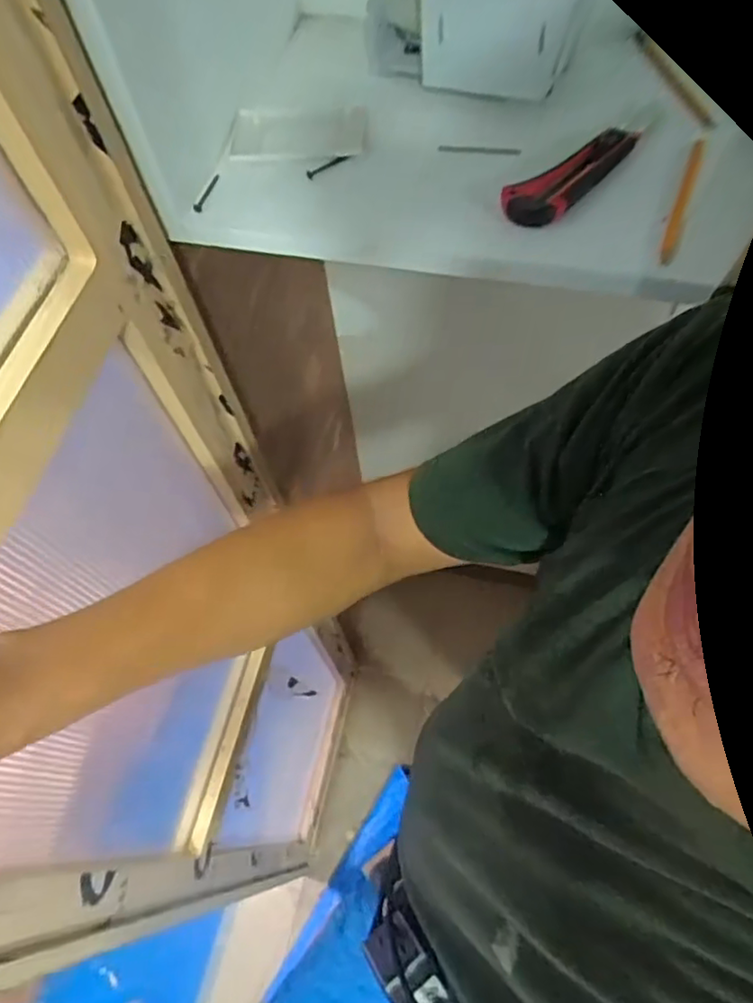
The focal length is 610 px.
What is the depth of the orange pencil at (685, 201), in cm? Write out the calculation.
Opposite edges: (700, 138), (662, 266)
Actual span across the line of sight ≈ 9.9 cm
Span in the image = √((700 - 662)² + (266 - 138)²) = 134 px
Depth = focal length × actual span / span in the image = 610 × 9.9 / 134 = 45.1 cm
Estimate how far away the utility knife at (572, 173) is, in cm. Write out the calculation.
Opposite edges: (502, 212), (641, 134)
Actual span across the line of sight ≈ 12.3 cm
Span in the image = √((641 - 502)² + (212 - 134)²) = 159 px
Depth = focal length × actual span / span in the image = 610 × 12.3 / 159 = 47.2 cm
